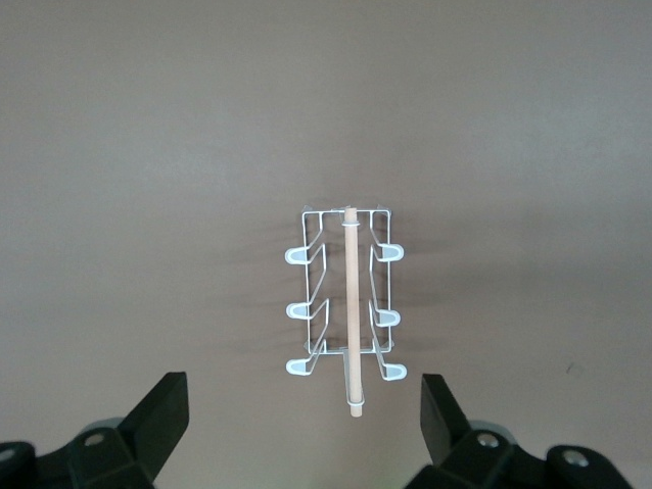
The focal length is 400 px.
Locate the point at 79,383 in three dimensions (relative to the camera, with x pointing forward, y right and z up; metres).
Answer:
(0.662, -0.415, -0.234)

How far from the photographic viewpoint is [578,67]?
22.51 inches

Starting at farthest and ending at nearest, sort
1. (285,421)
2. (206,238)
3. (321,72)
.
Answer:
1. (285,421)
2. (206,238)
3. (321,72)

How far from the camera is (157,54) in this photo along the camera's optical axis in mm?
585

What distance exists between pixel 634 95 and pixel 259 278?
2.045 ft

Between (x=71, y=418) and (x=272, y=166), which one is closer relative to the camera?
(x=272, y=166)

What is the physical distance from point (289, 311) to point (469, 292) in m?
0.31

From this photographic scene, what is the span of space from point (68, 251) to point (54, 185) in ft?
0.35

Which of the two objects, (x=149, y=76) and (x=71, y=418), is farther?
(x=71, y=418)

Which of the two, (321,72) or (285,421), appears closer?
(321,72)

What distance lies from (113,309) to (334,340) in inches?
14.27

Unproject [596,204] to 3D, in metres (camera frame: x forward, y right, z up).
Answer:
(0.599, 0.414, 0.061)

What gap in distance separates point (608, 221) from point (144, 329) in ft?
2.47

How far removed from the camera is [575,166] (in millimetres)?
592

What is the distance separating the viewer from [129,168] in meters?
0.61

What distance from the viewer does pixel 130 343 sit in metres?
0.65

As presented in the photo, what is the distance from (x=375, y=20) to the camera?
0.57 meters

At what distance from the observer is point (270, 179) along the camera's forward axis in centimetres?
60.6

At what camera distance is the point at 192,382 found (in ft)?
2.15

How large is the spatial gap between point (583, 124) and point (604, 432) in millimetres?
506

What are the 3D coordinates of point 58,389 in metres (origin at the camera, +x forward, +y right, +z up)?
(0.665, -0.452, -0.245)

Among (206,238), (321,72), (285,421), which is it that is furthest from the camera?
(285,421)

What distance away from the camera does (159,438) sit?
0.418 ft
